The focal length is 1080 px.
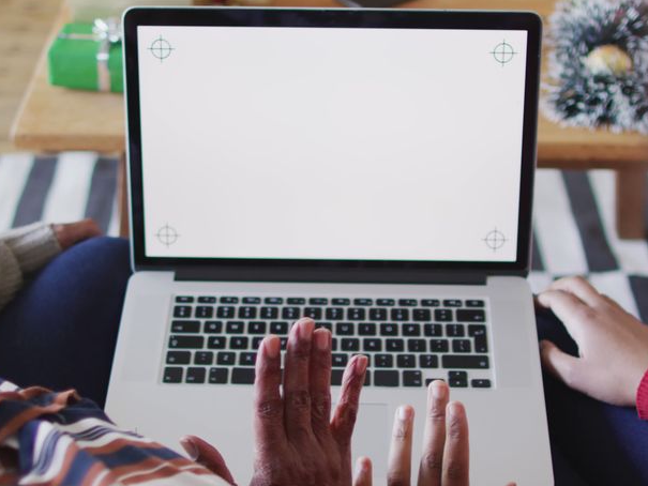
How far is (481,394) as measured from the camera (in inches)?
38.7

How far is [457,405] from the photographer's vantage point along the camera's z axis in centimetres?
86

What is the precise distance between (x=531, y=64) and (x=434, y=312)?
257 mm

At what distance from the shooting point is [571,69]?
4.14ft

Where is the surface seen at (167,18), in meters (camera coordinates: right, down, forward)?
(-0.15, -0.21, 1.02)

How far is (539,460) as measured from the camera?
928 millimetres

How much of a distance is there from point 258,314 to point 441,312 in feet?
0.59

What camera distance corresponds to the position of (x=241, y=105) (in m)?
1.05

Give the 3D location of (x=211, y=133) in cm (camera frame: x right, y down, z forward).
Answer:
(-11, -11, 105)

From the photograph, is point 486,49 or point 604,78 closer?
point 486,49

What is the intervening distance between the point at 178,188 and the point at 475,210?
293 mm

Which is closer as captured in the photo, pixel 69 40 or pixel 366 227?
pixel 366 227

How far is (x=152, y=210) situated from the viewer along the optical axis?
107 cm

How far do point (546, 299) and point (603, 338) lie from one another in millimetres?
90

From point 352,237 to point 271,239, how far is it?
0.27 ft

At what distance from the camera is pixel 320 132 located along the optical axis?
3.46ft

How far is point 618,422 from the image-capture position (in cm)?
98

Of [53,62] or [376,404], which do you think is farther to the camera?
[53,62]

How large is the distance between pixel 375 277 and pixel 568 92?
352 millimetres

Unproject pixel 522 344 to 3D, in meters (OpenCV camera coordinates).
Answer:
(0.19, 0.10, 1.03)

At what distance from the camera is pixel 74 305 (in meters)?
1.07
